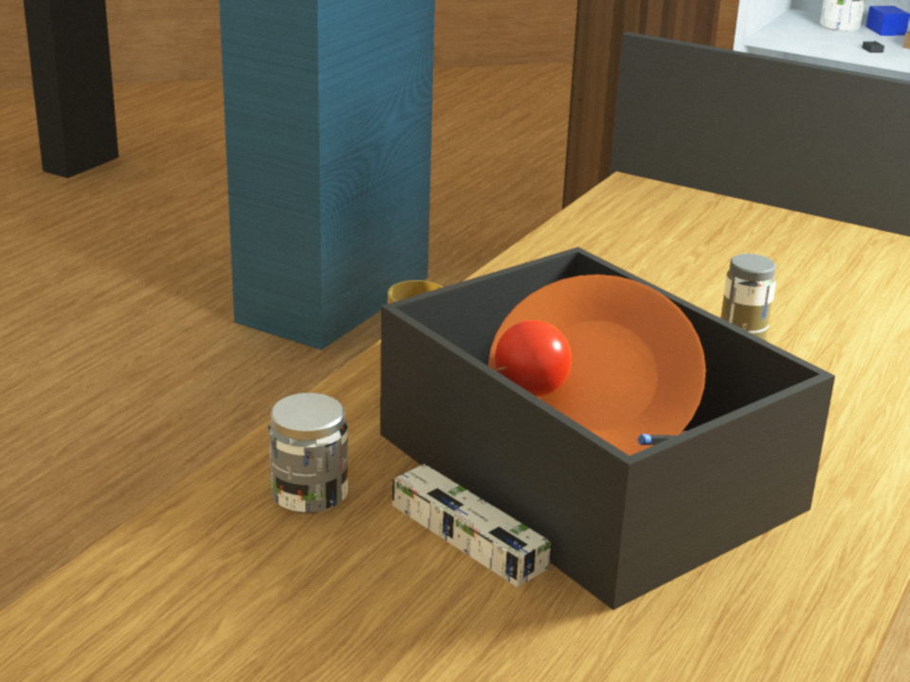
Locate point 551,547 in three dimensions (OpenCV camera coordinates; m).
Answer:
(0.099, 0.211, 1.397)

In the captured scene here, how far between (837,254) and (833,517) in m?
0.744

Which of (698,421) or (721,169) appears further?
(721,169)

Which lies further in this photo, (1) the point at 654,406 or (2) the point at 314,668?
(1) the point at 654,406

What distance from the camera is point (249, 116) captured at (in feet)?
9.585

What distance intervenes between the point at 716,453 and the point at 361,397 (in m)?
0.512

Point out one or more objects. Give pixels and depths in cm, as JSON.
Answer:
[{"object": "box", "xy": [471, 525], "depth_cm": 139.8}]

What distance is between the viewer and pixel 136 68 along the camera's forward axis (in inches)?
188.30

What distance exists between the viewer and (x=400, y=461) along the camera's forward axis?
1566 mm

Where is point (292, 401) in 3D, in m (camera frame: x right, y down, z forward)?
(-0.175, 0.065, 1.467)

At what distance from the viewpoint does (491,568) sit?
1389mm

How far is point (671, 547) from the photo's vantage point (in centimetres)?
136.1

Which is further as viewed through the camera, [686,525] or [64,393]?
[64,393]

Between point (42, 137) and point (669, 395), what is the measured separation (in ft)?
9.632

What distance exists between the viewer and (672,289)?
6.567ft

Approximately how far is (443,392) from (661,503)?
286 mm

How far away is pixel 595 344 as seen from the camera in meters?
1.517

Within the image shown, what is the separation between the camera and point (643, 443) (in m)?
1.374
